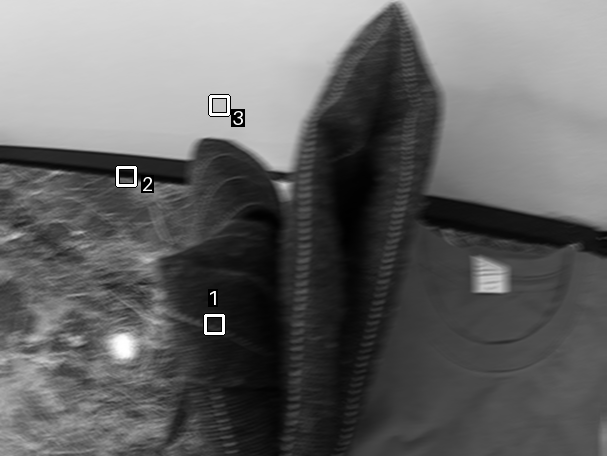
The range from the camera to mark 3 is 30 centimeters.
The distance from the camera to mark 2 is 39 centimeters.
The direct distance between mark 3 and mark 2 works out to 15 centimeters.
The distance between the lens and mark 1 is 7 centimeters.
